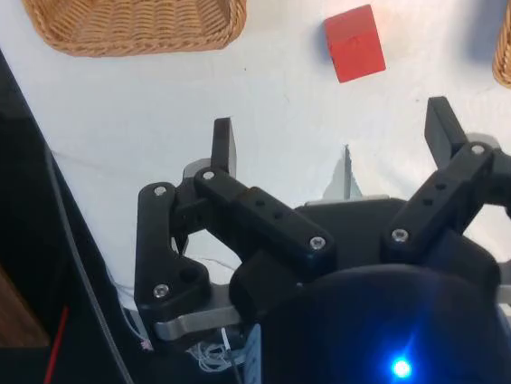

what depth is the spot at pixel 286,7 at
562 millimeters
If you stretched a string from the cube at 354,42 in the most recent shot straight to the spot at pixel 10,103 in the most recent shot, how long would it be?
1321 millimeters
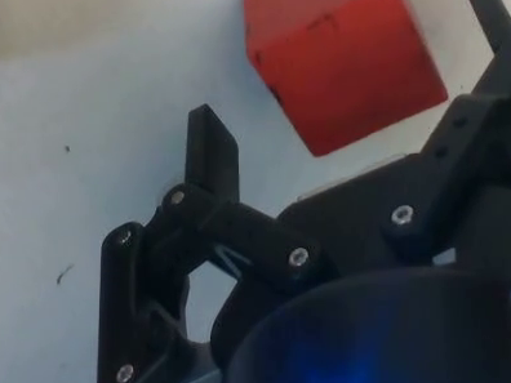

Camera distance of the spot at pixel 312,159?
327 millimeters
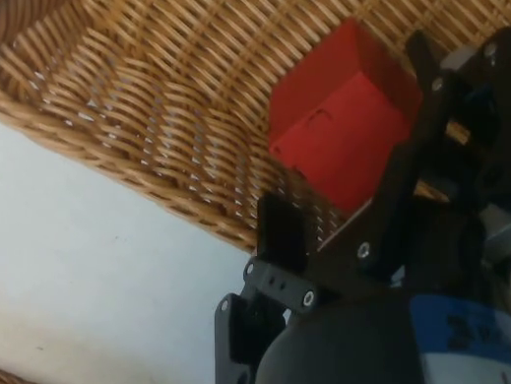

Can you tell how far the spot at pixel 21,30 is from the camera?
233 millimeters
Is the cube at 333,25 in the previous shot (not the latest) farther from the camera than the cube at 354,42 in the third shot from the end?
no
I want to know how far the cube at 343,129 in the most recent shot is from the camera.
230 millimeters
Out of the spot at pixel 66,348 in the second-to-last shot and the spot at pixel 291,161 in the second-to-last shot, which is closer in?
the spot at pixel 291,161 in the second-to-last shot
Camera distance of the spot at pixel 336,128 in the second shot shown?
253 millimeters
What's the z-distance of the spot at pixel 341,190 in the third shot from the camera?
247 millimeters
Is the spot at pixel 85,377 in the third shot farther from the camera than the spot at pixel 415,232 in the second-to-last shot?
yes
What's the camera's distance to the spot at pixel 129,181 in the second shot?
332 millimeters
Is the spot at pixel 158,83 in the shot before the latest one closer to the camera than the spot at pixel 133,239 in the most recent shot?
yes
